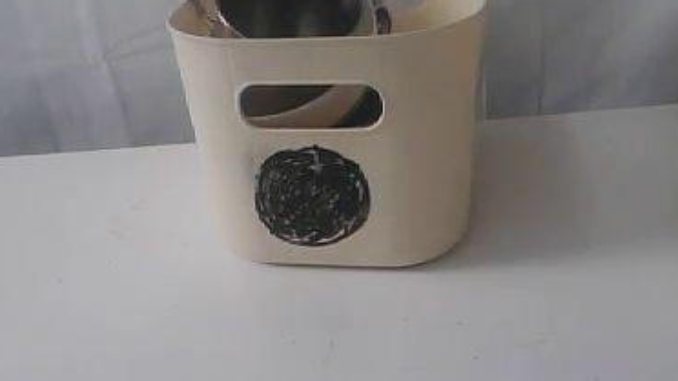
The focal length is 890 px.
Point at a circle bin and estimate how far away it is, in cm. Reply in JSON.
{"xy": [376, 195], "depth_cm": 49.2}
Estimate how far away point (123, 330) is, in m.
0.497
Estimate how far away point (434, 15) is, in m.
0.660
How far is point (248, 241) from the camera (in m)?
0.534
